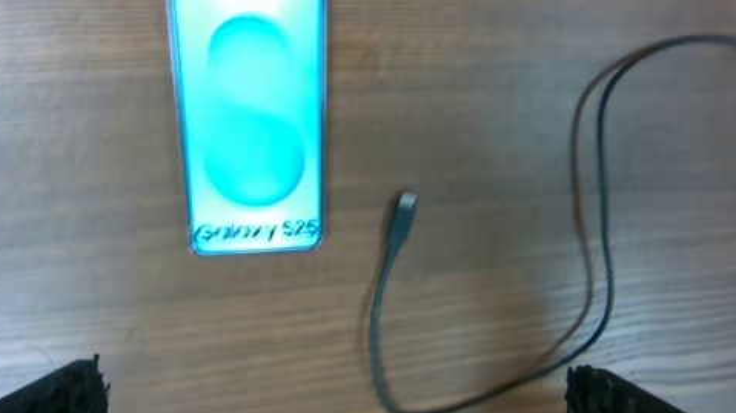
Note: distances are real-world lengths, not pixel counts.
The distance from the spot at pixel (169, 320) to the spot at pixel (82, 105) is 12.3 cm.
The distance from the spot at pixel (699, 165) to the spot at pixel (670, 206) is 3.2 cm.
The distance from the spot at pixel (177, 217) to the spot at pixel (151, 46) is 8.5 cm.
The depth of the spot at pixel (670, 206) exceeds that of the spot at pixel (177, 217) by 8.3 cm.
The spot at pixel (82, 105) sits 23.0 cm from the camera.
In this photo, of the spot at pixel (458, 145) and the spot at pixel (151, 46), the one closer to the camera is the spot at pixel (151, 46).
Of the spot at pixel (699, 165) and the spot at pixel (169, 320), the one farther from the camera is the spot at pixel (699, 165).
